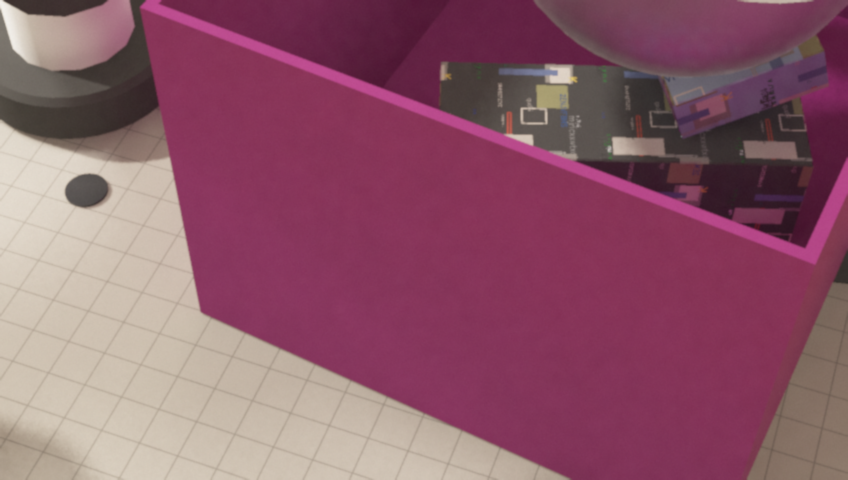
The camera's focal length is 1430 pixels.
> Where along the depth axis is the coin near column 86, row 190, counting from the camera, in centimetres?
83.8
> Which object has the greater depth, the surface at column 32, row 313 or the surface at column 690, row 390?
surface at column 32, row 313
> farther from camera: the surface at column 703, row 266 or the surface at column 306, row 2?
surface at column 306, row 2
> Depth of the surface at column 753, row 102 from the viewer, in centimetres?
75.5
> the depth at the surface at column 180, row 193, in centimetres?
70.5
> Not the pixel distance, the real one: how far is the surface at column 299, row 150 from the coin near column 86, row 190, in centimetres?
25.2
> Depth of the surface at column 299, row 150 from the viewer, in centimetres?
63.0
